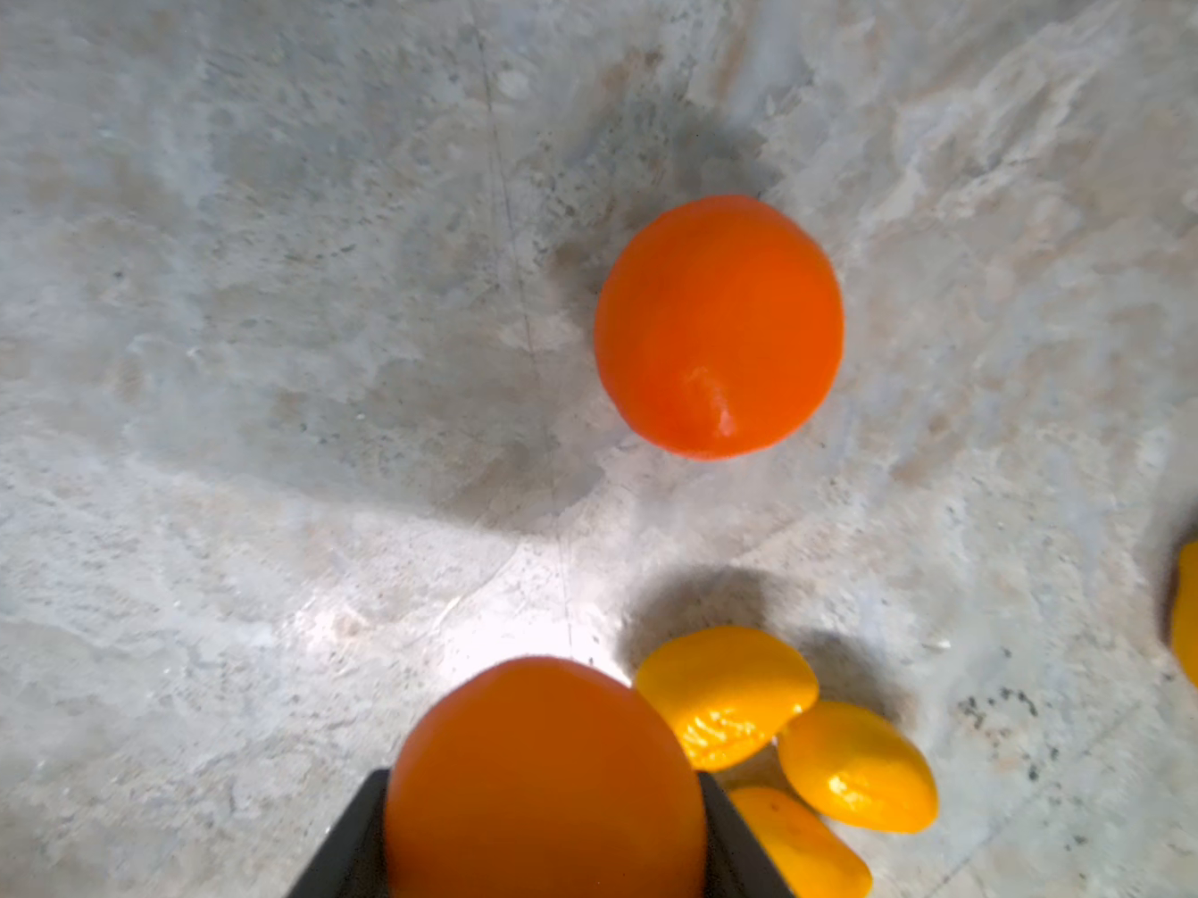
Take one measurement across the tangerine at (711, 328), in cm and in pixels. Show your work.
True size ≈ 4.1 cm
Edges: (597, 357), (840, 297)
Size in pixels = √((840 - 597)² + (357 - 297)²) = 250 px
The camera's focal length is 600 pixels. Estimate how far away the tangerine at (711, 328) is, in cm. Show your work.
Depth = focal length × true size / size in pixels = 600 × 4.1 / 250 = 9.8 cm
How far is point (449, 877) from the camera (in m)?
0.070
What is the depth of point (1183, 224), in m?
0.122
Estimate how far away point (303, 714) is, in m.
0.147
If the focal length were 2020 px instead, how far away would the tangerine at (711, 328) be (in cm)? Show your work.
Depth = focal length × true size / size in pixels = 2020 × 4.1 / 250 = 33.1 cm
